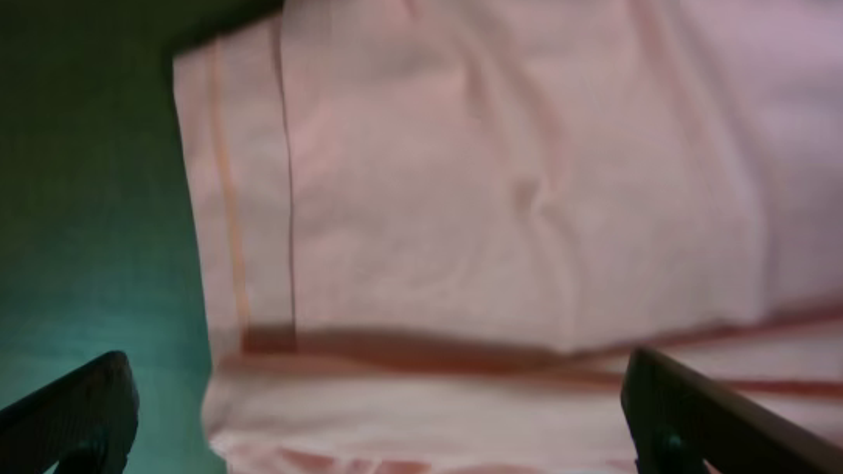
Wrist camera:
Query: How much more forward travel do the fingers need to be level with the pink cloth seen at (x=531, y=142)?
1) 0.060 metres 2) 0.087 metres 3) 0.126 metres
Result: 3)
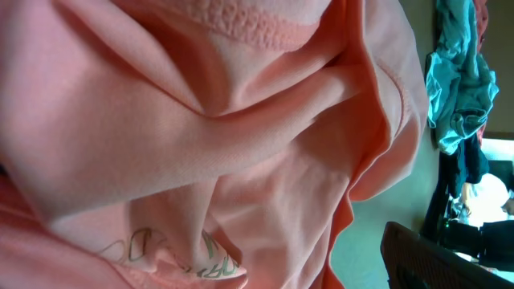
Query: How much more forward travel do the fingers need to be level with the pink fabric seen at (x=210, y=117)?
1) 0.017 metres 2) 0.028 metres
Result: 1)
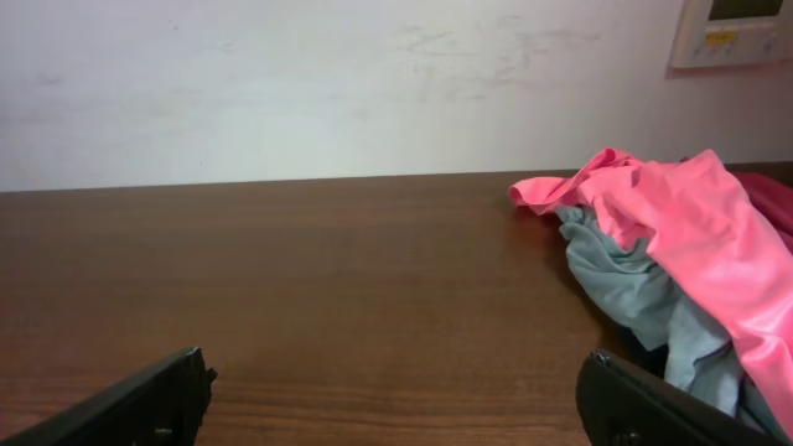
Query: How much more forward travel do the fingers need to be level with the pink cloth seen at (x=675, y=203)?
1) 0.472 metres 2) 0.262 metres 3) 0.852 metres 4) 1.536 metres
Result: 2)
